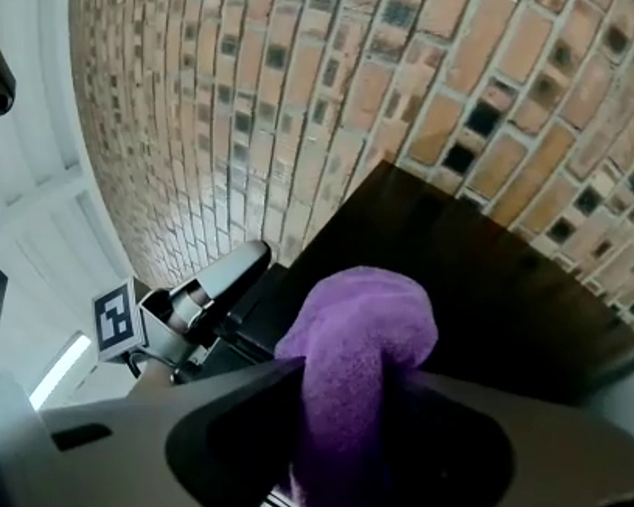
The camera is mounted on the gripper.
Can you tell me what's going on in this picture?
A tilted view from a gripper shows its jaws and a soft item in front of a dark surface, with a brick wall, a white ceiling and another device with a square black-and-white marker in view.
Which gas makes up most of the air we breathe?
Nitrogen
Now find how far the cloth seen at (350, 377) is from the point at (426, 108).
0.39 m or so.
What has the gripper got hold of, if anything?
A fuzzy purple cloth
